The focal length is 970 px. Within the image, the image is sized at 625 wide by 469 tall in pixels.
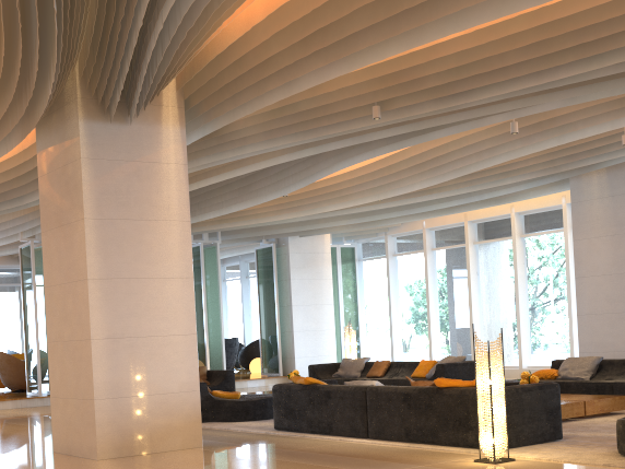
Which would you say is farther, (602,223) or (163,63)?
(602,223)

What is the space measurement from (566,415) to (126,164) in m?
5.67

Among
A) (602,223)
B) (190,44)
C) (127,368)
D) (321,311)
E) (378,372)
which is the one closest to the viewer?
(190,44)

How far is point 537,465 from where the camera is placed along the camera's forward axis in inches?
311

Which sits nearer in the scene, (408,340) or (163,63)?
(163,63)

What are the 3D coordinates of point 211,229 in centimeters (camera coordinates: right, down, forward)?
(-215, -11, 2065)

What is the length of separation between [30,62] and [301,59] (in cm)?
255

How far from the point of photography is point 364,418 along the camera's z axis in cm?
1035

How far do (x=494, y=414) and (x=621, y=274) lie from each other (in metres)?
8.22

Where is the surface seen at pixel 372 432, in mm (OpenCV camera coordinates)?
(639, 2113, 10234)

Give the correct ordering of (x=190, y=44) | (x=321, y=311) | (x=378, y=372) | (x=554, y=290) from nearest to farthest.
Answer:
(x=190, y=44)
(x=378, y=372)
(x=554, y=290)
(x=321, y=311)

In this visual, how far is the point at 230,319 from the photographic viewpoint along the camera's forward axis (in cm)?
3049

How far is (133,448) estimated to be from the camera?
1001cm

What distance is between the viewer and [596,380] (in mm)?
13227

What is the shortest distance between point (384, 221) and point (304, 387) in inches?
418

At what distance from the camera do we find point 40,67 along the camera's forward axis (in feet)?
31.6

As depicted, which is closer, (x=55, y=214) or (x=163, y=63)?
(x=163, y=63)

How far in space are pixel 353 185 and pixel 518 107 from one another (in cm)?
672

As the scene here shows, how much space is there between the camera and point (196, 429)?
1047 cm

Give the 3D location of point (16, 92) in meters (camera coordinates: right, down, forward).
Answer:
(-3.10, -1.48, 10.31)

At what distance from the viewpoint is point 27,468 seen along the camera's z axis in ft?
30.8

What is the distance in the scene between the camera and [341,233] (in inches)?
973

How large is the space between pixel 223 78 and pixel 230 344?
16.4 meters
